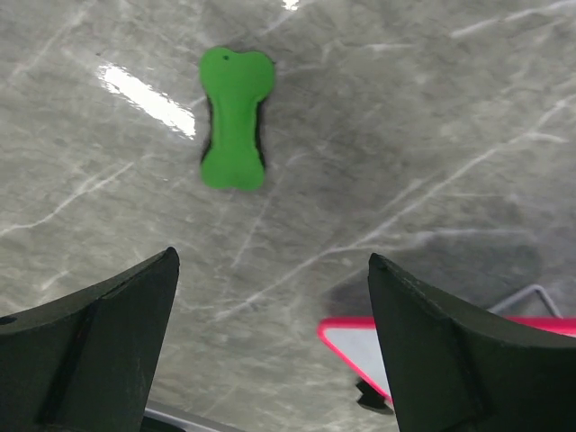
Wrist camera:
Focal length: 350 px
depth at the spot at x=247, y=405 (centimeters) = 33.3
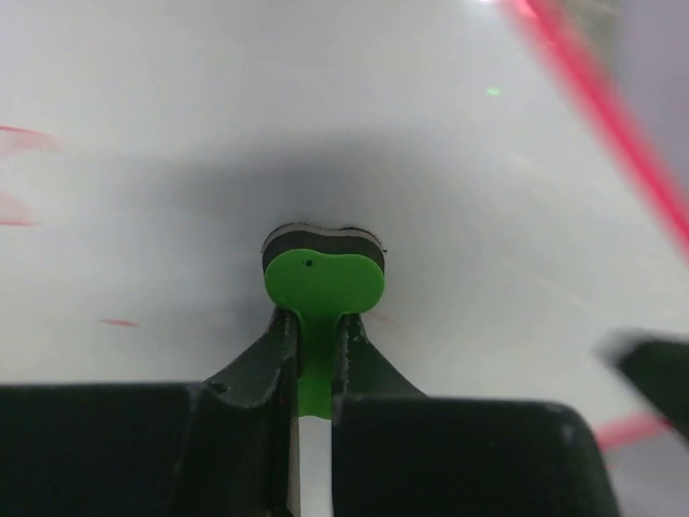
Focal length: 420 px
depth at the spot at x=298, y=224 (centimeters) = 13.6
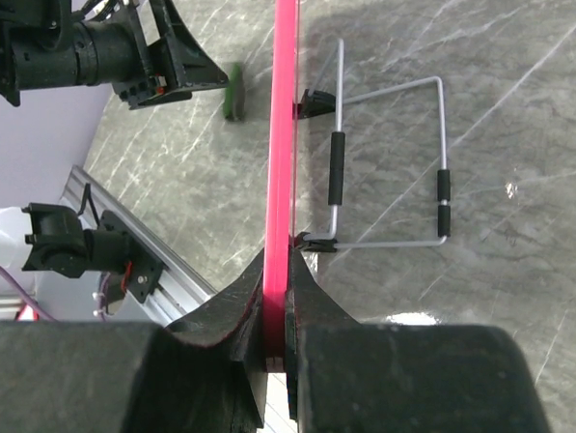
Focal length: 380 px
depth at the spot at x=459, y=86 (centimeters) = 32.6
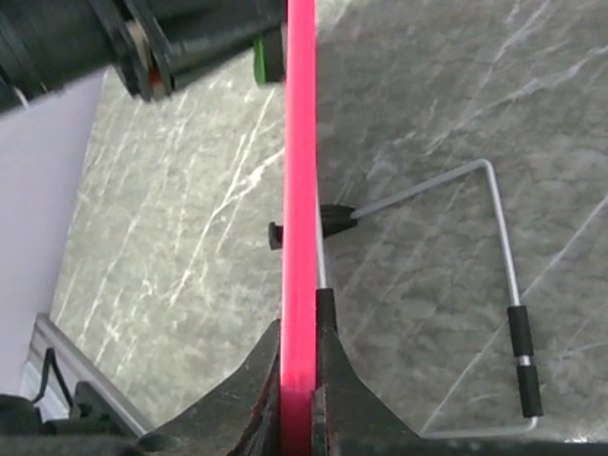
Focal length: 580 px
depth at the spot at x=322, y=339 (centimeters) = 12.9
